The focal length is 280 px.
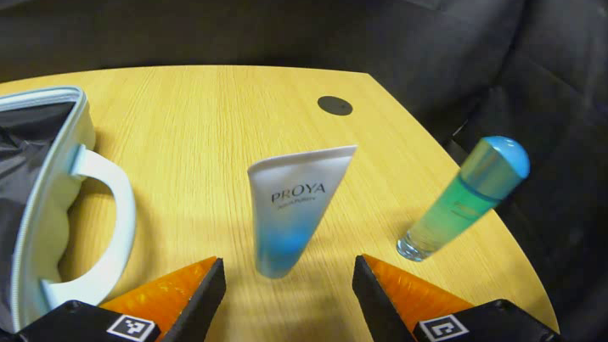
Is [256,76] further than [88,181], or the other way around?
[256,76]

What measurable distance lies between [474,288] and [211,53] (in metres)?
0.500

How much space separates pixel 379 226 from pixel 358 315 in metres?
0.096

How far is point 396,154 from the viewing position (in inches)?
12.57

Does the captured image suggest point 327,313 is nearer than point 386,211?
Yes

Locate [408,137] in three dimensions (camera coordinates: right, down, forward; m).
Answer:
(0.145, -0.052, 0.353)

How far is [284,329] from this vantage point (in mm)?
159

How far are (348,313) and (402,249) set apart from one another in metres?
0.082

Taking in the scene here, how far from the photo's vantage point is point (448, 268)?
0.220 metres

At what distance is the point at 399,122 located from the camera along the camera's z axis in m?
0.375

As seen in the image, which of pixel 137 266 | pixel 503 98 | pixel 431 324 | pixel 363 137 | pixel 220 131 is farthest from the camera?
pixel 503 98

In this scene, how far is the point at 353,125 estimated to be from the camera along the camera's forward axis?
13.47 inches

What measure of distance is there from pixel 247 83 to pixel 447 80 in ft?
1.562

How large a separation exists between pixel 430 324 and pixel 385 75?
0.532 m

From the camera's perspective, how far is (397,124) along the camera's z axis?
37.1cm

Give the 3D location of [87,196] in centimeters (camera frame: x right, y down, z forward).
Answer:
(-19.8, 3.2, 18.9)

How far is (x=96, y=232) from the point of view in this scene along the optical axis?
0.171 m

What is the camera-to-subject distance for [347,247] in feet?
0.712

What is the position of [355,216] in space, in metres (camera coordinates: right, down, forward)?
(0.047, 0.048, 0.241)

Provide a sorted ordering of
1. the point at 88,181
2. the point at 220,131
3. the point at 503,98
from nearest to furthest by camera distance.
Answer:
the point at 88,181 < the point at 220,131 < the point at 503,98

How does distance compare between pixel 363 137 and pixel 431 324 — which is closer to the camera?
pixel 431 324

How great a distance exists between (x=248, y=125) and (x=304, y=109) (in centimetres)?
8.6

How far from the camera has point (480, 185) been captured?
14.1 centimetres
